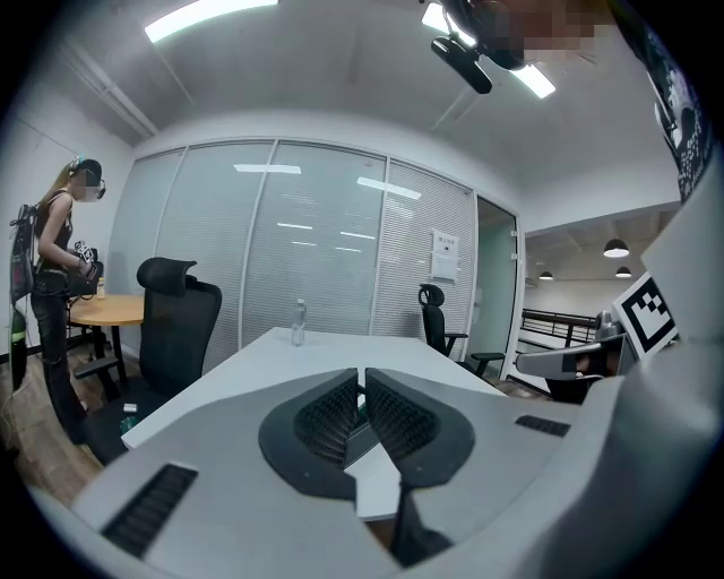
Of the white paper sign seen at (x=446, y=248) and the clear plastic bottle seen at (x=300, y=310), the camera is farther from the white paper sign.
